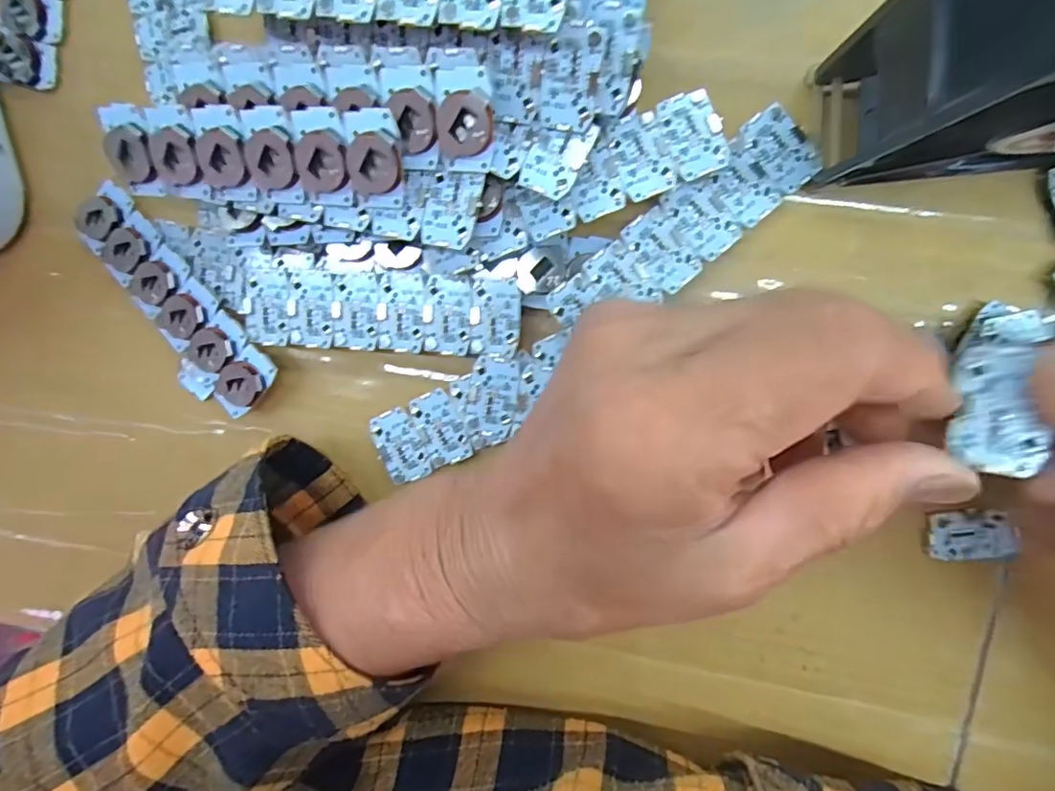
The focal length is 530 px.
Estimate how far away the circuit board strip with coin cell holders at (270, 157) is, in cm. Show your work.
Opposite edges: (103, 147), (400, 153)
Actual size ≈ 10.0 cm
Size in the image = √((400 − 103)² + (153 − 147)²) = 297 px
Depth = focal length × actual size / size in the image = 530 × 10.0 / 297 = 17.8 cm
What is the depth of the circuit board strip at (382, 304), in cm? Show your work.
Opposite edges: (242, 300), (521, 314)
Actual size ≈ 10.9 cm
Size in the image = √((521 − 242)² + (314 − 300)²) = 279 px
Depth = focal length × actual size / size in the image = 530 × 10.9 / 279 = 20.7 cm
